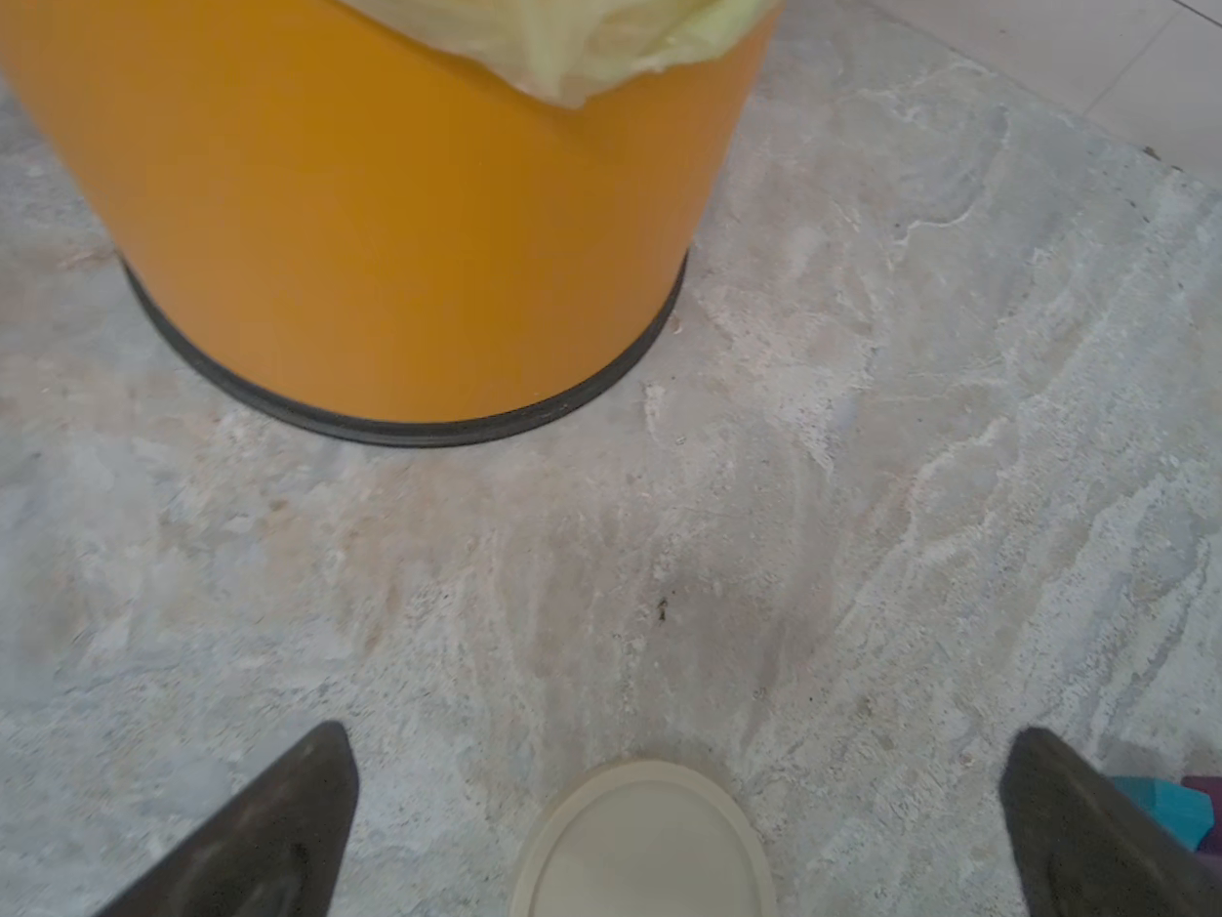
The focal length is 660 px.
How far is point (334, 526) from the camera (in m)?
0.231
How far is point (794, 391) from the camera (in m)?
0.308
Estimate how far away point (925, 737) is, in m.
0.252
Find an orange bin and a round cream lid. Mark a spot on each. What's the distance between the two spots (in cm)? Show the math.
Orange bin: pixel (406, 244), depth ≈ 15.7 cm
Round cream lid: pixel (640, 854), depth ≈ 20.4 cm
Difference in the image plane ≈ 17.6 cm
Depth difference = 20.4 - 15.7 = 4.7 cm
Straight-line distance = √(difference in the image plane² + depth difference²) = √(17.6² + 4.7²) = 18.2 cm
